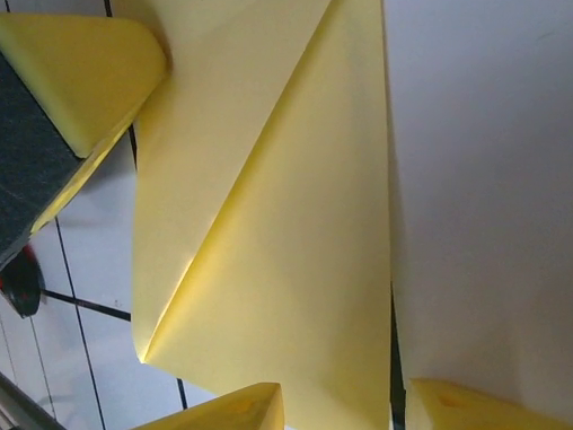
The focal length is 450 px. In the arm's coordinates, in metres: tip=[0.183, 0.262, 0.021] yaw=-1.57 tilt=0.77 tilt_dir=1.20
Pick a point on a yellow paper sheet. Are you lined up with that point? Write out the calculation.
Yellow paper sheet: at (262, 236)
Going straight down, the gripper lands at: (375, 384)
Gap right in the picture ≈ -0.036 m
Gap up in the picture ≈ 0.031 m
Picture right, in the arm's axes = (cos(yaw), sin(yaw)) = (cos(-1.57), sin(-1.57)) = (0.001, -1.000)
Picture up, in the arm's axes = (-sin(yaw), cos(yaw)) = (1.000, 0.001)
Move = gap right × picture right + gap up × picture up = -0.036 × (0.001, -1.000) + 0.031 × (1.000, 0.001) = (0.031, 0.036) m
Goal = tip + move = (0.183, 0.262) + (0.031, 0.036) = (0.214, 0.298) m
Distance to move = √(0.031² + 0.036²) = 0.048 m
Lined up (within 0.02 m)? 0.048 ≥ 0.02, so no
